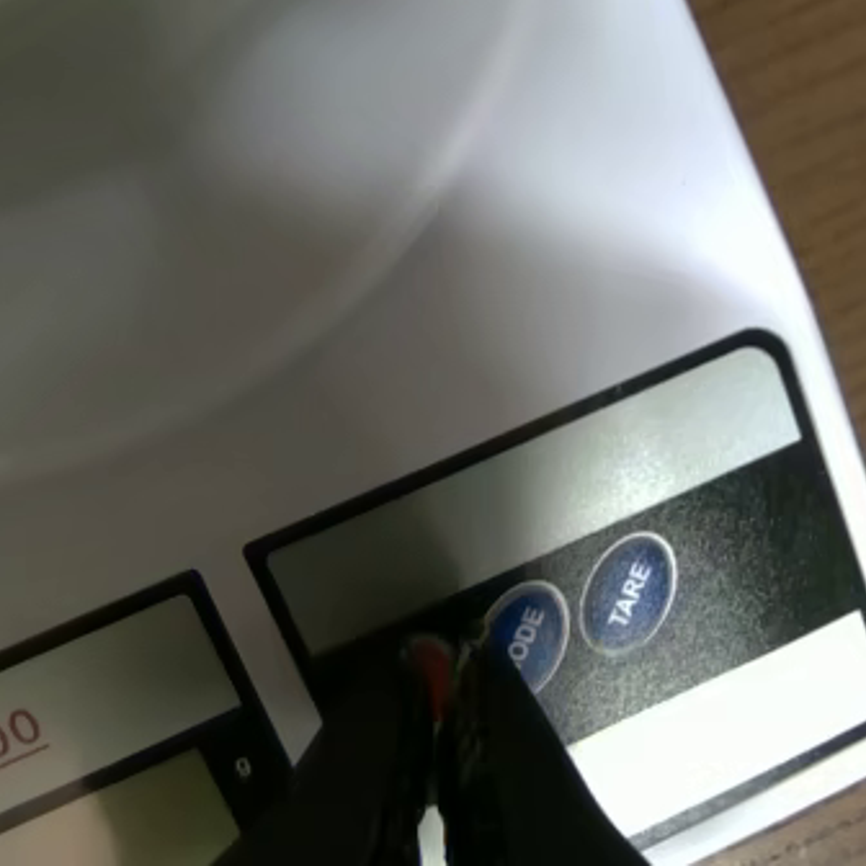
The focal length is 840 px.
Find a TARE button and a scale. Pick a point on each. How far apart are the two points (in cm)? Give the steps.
TARE button: pixel (627, 591), depth: about 10.2 cm
Scale: pixel (697, 246), depth: about 10.0 cm
Difference across the image: about 4.2 cm
Depth difference = 10.2 - 10.0 = 0.2 cm
Total distance = sqrt(difference across the image^2 + depth difference^2) = sqrt(4.2^2 + 0.2^2) = 4.2 cm
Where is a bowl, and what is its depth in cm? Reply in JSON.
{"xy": [1, 148], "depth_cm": 9.3}
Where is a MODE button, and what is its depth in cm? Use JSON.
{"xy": [521, 632], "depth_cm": 10.1}
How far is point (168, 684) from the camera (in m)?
0.10
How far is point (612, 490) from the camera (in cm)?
10.1
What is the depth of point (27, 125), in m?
0.09
